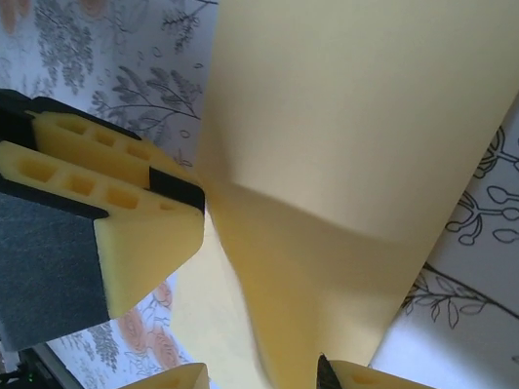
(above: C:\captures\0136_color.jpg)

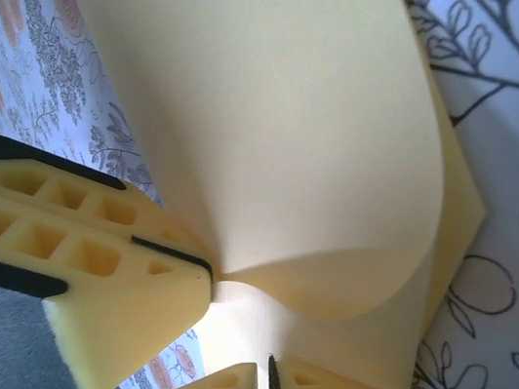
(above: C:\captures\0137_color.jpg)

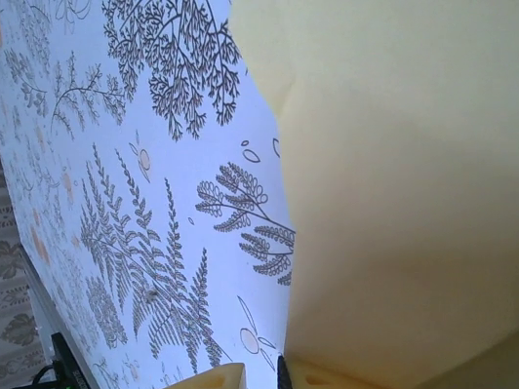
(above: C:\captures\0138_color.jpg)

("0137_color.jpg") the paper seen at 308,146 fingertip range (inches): 2.2
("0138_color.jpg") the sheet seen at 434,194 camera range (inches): 2.3
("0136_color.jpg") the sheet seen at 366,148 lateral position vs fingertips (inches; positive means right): 1.1
